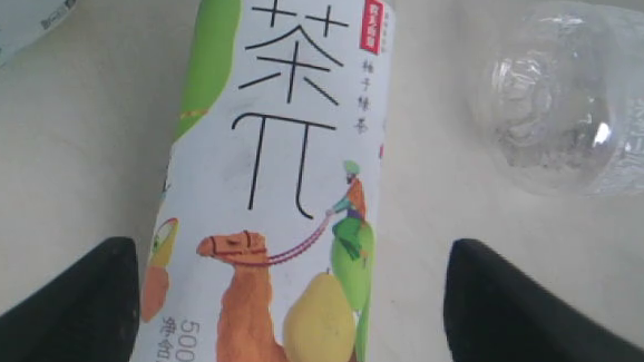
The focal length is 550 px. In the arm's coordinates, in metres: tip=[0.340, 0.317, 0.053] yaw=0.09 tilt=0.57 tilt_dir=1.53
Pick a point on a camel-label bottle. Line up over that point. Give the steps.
Camel-label bottle: at (283, 203)
Where the gripper would land: (292, 275)
Offset right in the image: about -0.002 m
Offset up in the image: about 0.017 m
Image right, in the arm's axes = (cos(yaw), sin(yaw)) = (cos(0.09), sin(0.09)) = (0.996, 0.090)
Image up, in the arm's axes = (-sin(yaw), cos(yaw)) = (-0.090, 0.996)
Move = offset right * image right + offset up * image up = -0.002 * (0.996, 0.090) + 0.017 * (-0.090, 0.996) = (-0.004, 0.017) m
Goal = tip + move = (0.340, 0.317) + (-0.004, 0.017) = (0.336, 0.334) m
Distance to move = sqrt((-0.004)^2 + 0.017^2) = 0.017 m
Already lined up (within 0.02 m)? 0.017 < 0.02, so yes
